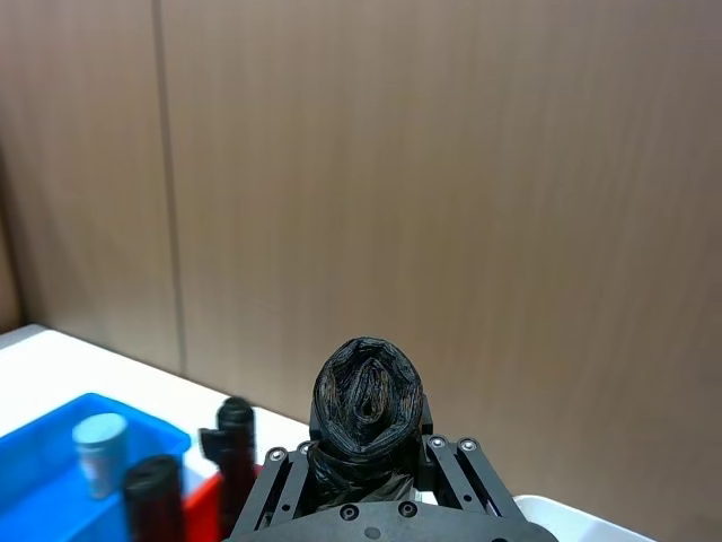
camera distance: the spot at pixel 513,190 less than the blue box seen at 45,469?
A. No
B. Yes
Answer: B. Yes
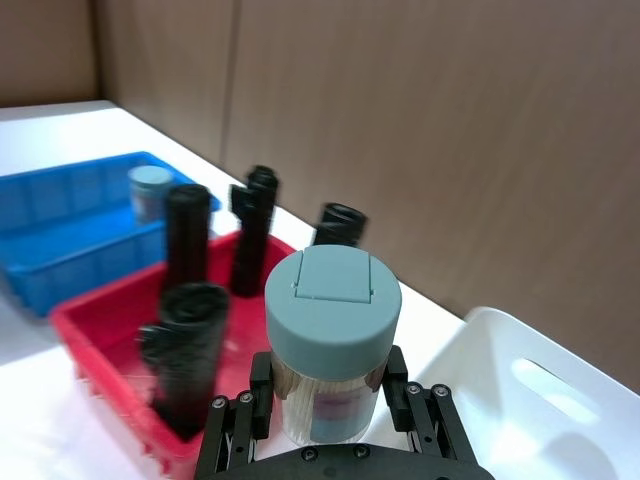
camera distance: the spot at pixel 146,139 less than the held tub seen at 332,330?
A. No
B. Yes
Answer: A. No
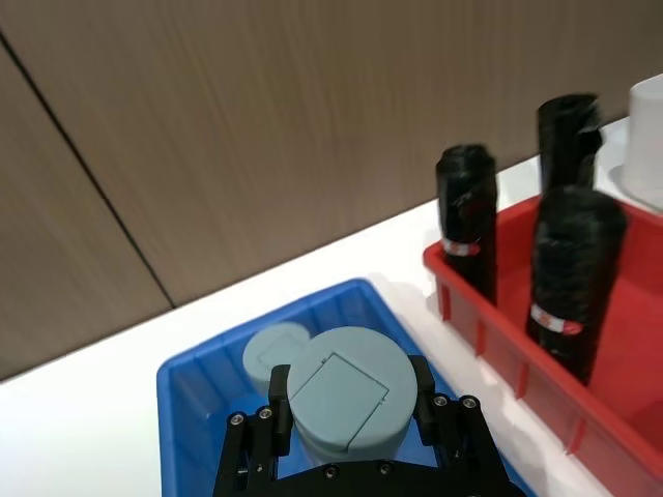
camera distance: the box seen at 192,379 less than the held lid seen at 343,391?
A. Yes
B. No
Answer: B. No
